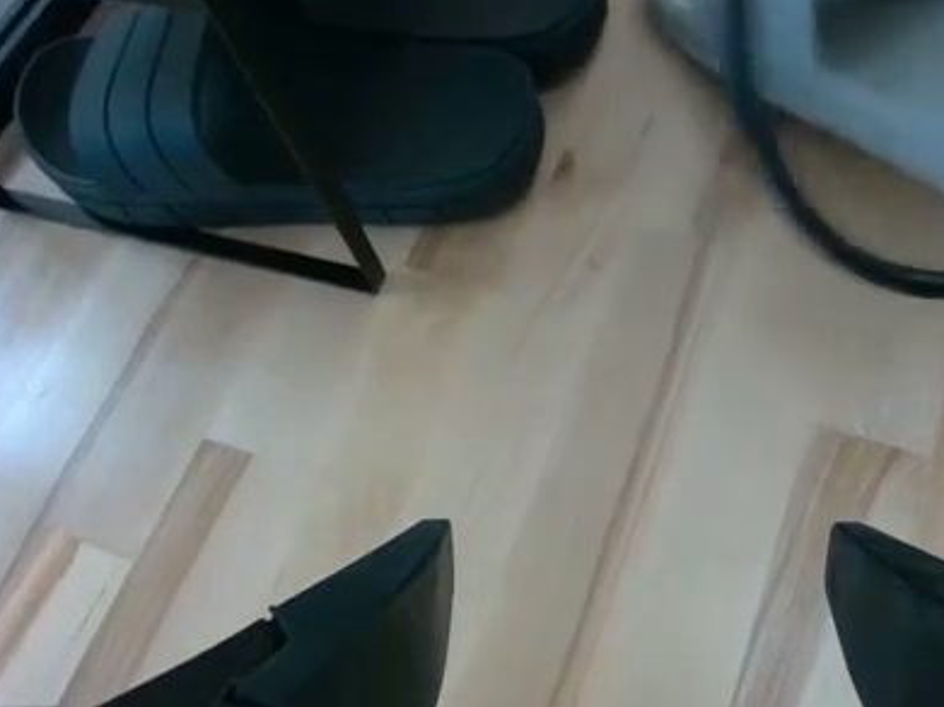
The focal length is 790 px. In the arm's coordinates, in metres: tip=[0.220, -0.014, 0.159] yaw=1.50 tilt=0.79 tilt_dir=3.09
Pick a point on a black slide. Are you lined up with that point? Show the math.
Black slide: at (433, 150)
Where the gripper would land if lowered straight down: (619, 687)
Gap right in the picture ~ -0.070 m
Gap up in the picture ~ 0.204 m
Picture right, in the arm's axes = (cos(yaw), sin(yaw)) = (cos(1.50), sin(1.50)) = (0.071, 0.997)
Picture up, in the arm's axes = (-sin(yaw), cos(yaw)) = (-0.997, 0.071)
Move = gap right * picture right + gap up * picture up = -0.070 * (0.071, 0.997) + 0.204 * (-0.997, 0.071) = (-0.208, -0.055) m
Goal = tip + move = (0.220, -0.014) + (-0.208, -0.055) = (0.012, -0.069) m
Distance to move = sqrt((-0.208)**2 + (-0.055)**2) = 0.215 m
Lined up (within 0.02 m)? 0.215 >= 0.02, so no
